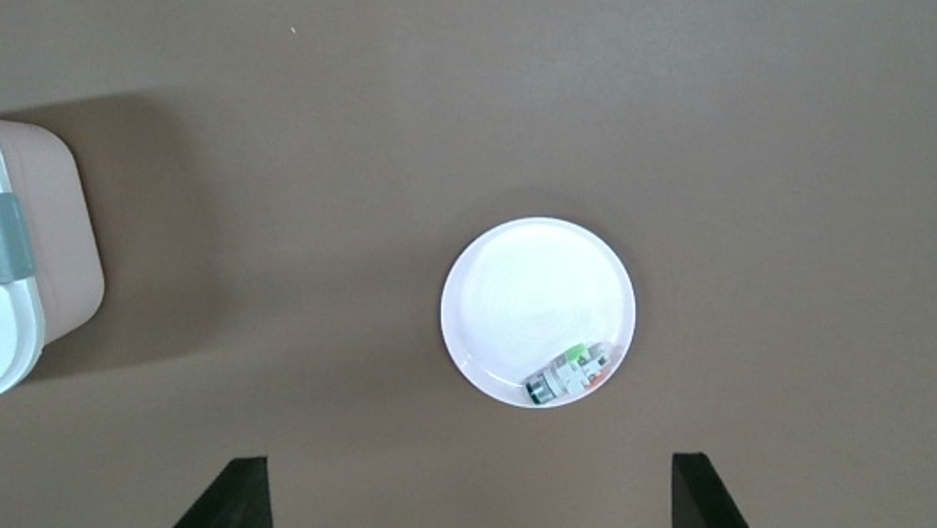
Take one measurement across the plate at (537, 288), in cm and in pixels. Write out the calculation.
Real size ~ 18.4 cm
Edge pixels: (442, 312), (634, 312)
Size in pixels = 634 - 442 = 192 px
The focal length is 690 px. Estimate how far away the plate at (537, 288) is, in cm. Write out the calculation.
Distance from the camera = focal length * real size / size in pixels = 690 * 18.4 / 192 = 66.1 cm
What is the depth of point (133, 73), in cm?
63.7
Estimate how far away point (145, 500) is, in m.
0.690
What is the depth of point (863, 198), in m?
0.653
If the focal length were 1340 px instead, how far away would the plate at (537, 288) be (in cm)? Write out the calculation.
Distance from the camera = focal length * real size / size in pixels = 1340 * 18.4 / 192 = 128.4 cm
